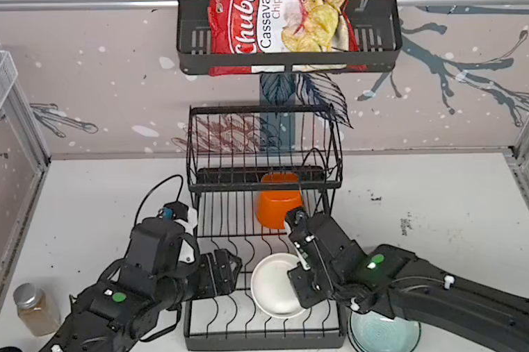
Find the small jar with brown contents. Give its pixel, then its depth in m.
(37, 310), 0.878 m
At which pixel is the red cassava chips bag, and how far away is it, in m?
(261, 23), 0.885 m
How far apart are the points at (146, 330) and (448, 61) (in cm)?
86.4
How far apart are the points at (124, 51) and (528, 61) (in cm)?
86.0
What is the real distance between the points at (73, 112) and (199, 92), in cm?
30.3
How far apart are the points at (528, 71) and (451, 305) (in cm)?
77.9
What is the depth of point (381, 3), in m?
0.93
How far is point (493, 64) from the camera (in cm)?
109.7
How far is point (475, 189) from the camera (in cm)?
117.5
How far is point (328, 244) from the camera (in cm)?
65.6
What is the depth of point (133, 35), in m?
1.03
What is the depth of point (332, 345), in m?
0.91
